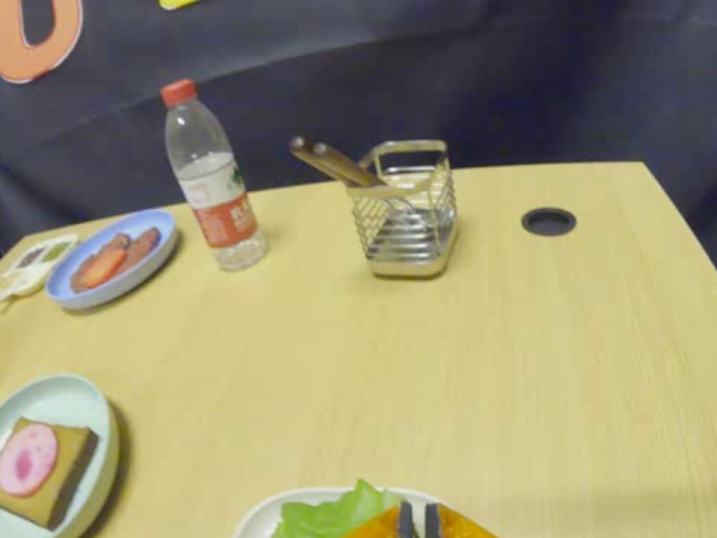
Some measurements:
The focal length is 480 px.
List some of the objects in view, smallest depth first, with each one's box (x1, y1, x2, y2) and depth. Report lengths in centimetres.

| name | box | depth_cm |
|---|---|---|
| metal wire basket | [347, 139, 458, 277] | 39.6 |
| clear plastic bottle | [161, 80, 268, 271] | 40.9 |

